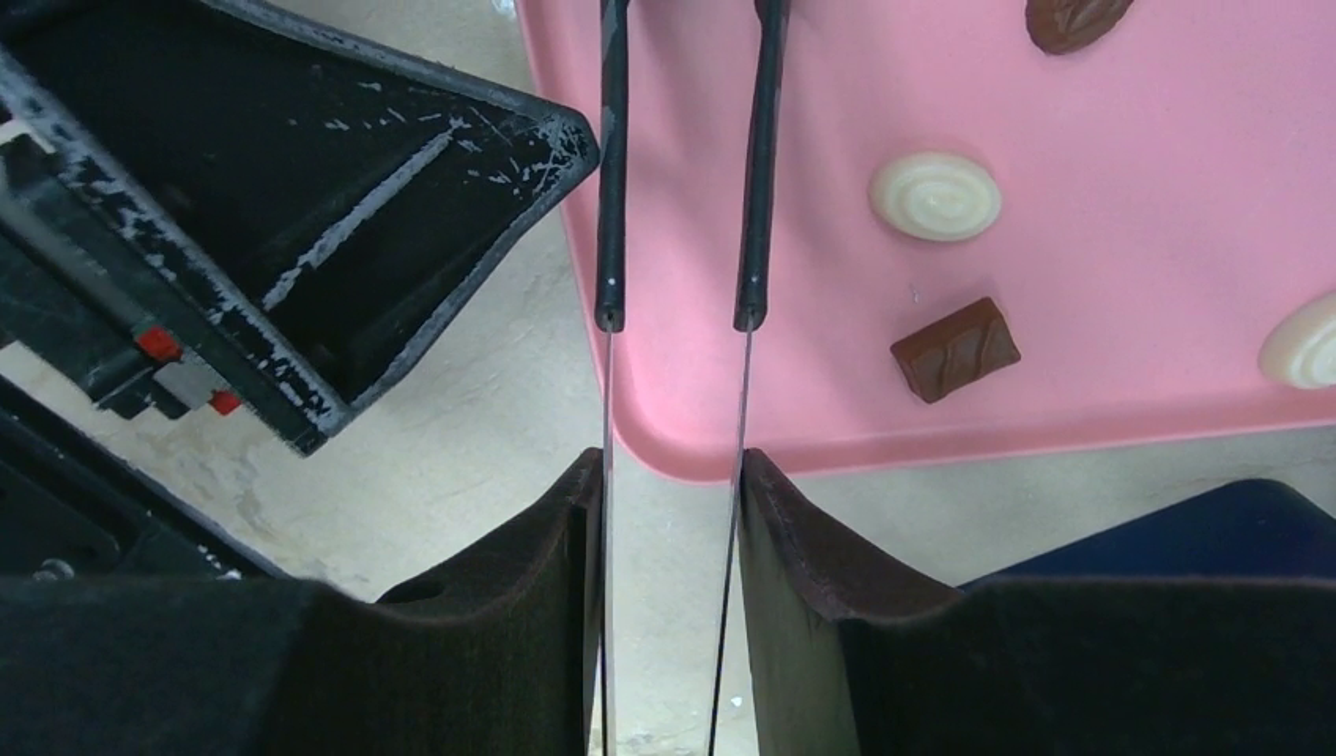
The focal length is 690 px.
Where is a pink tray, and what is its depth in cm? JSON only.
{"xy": [1152, 140], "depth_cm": 20.1}
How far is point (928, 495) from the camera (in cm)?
26.2
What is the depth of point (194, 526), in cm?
29.4
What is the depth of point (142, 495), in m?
0.289
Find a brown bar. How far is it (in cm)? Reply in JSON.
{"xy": [961, 347], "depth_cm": 21.7}
